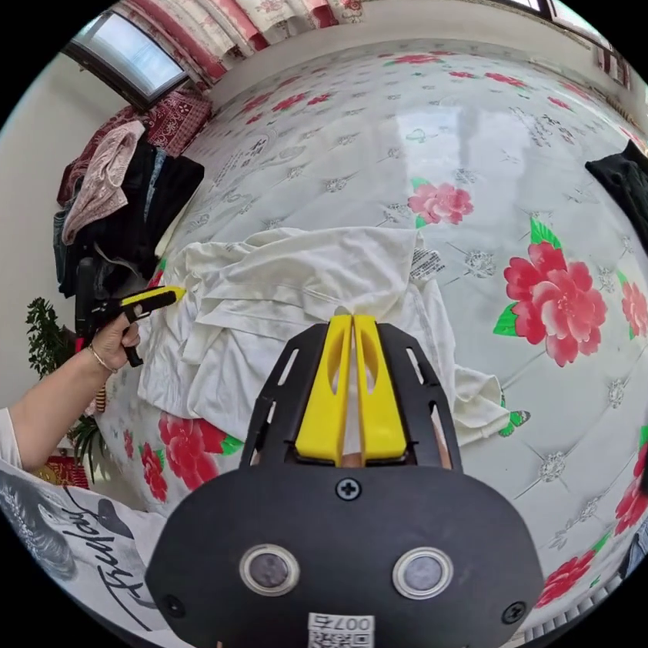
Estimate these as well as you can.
In this photo, of pixel (416, 435) and pixel (392, 166), the more distant one is pixel (392, 166).
In this photo, of pixel (308, 315) and pixel (175, 354), the more distant one is pixel (175, 354).
In this photo, of pixel (310, 493) and pixel (263, 255), the more distant one is pixel (263, 255).
In this image, the depth of pixel (517, 325) is roughly 6.6 inches.
